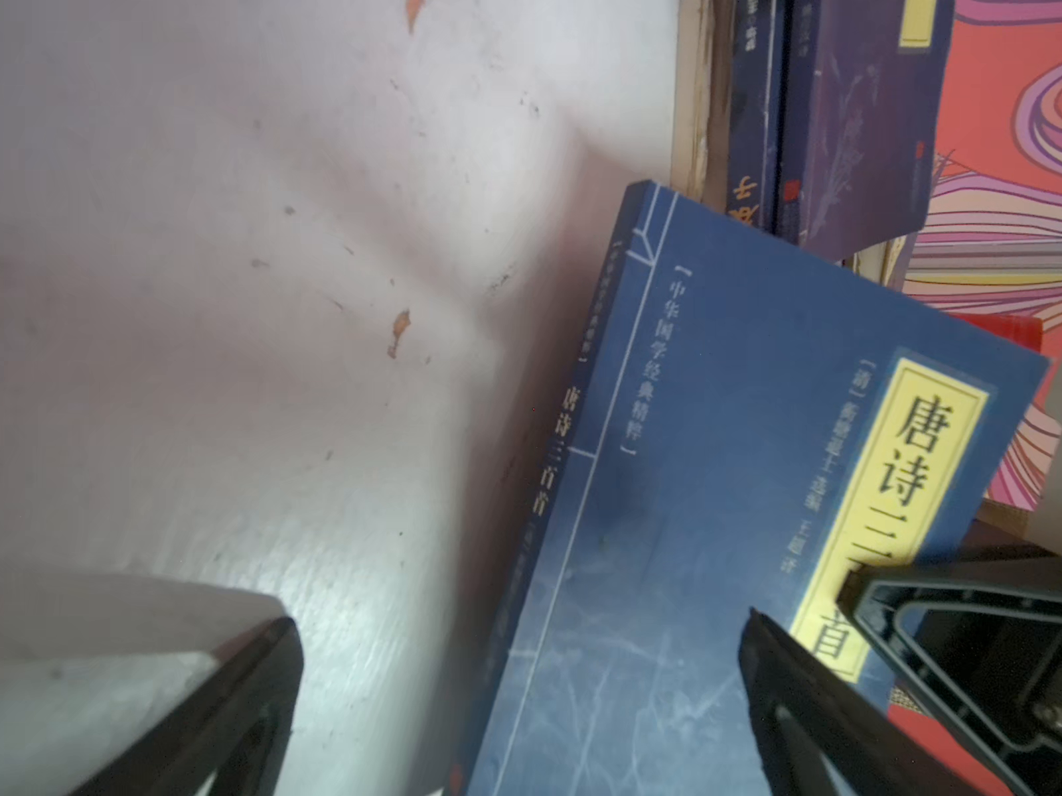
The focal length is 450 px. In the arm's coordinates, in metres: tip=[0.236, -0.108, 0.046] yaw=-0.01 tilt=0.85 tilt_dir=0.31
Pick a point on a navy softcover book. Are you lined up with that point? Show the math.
Navy softcover book: at (790, 418)
Spot straight below the gripper: (418, 571)
Error right in the image: about 0.084 m
Error up in the image: about 0.034 m
Image right, in the arm's axes = (cos(yaw), sin(yaw)) = (cos(-0.01), sin(-0.01)) = (1.000, -0.010)
Image up, in the arm's axes = (-sin(yaw), cos(yaw)) = (0.010, 1.000)
Move = error right * image right + error up * image up = 0.084 * (1.000, -0.010) + 0.034 * (0.010, 1.000) = (0.084, 0.033) m
Target = tip + move = (0.236, -0.108) + (0.084, 0.033) = (0.320, -0.075) m
Distance to move = sqrt(0.084^2 + 0.033^2) = 0.090 m
Lined up (within 0.02 m)? 0.090 >= 0.02, so no
